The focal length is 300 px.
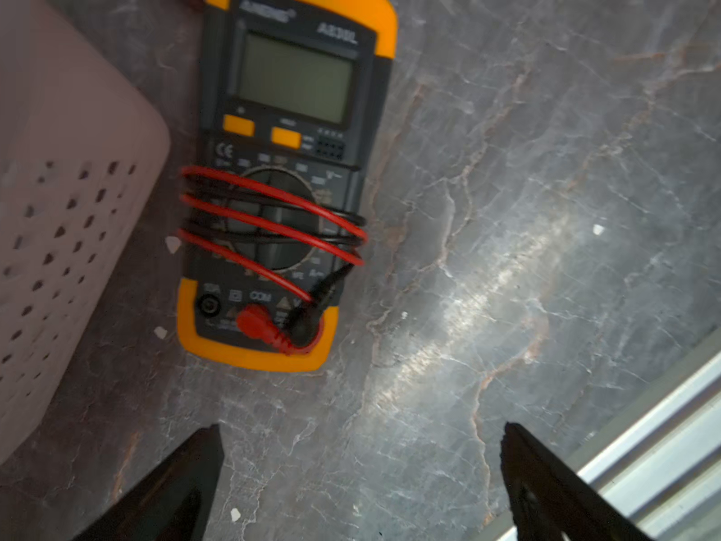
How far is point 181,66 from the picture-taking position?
145 millimetres

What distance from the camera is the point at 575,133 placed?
0.14 m

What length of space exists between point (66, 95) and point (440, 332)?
0.16 m

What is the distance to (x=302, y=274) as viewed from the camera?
0.12 meters

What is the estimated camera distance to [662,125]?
139 mm

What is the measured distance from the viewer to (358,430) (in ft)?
0.56

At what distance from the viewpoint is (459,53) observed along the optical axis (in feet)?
0.45

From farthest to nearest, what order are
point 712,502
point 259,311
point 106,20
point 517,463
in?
1. point 712,502
2. point 106,20
3. point 259,311
4. point 517,463

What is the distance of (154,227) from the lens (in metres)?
0.16

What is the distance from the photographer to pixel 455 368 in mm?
163

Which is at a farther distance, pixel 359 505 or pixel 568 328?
pixel 359 505

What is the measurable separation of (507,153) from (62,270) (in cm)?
19.2

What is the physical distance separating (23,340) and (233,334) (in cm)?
7.7

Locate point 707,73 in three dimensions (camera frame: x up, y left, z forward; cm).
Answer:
(8.1, -15.3, 13.4)

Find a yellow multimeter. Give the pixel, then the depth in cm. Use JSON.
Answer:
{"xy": [285, 186], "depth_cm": 11.3}

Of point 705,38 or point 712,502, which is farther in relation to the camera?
point 712,502

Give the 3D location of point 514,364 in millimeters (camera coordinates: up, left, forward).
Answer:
(-46, -81, 161)

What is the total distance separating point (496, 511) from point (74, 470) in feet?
0.84
